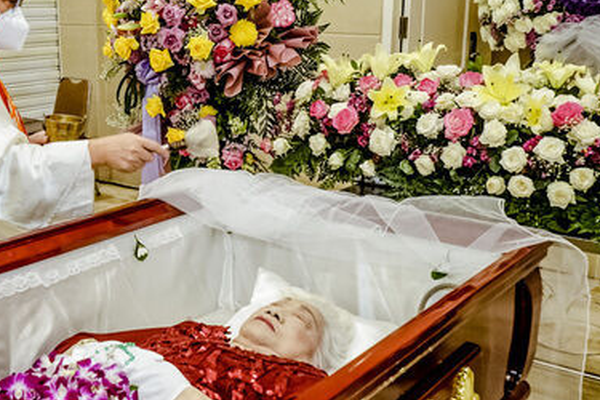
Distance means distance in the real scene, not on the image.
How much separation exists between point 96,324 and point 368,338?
0.78 metres

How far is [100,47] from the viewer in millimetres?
5738

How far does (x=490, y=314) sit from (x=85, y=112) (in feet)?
13.8

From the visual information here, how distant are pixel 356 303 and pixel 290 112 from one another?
2.32 ft

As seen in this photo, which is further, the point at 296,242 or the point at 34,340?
the point at 296,242

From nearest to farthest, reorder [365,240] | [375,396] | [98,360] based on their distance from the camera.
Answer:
[375,396], [98,360], [365,240]

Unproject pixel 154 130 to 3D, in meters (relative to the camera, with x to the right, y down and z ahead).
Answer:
(-0.47, -0.23, 2.23)

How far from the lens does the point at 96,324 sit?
194 centimetres

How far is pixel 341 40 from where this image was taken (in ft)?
15.4

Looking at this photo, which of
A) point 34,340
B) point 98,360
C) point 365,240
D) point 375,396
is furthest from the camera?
point 365,240

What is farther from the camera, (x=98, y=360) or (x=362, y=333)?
(x=362, y=333)

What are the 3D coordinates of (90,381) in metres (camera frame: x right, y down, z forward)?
(-0.42, 0.36, 1.36)

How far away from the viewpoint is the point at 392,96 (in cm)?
231

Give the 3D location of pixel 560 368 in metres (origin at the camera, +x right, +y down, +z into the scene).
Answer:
(0.64, 0.42, 1.88)

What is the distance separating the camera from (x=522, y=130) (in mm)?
2204

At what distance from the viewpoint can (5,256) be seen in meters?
1.67

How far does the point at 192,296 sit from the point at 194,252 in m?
0.15

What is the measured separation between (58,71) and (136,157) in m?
4.56

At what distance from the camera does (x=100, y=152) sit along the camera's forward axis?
1.88m

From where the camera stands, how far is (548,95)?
217 cm

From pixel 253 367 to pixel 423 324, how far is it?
19.3 inches

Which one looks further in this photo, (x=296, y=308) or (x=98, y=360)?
(x=296, y=308)

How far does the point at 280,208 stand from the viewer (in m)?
2.10
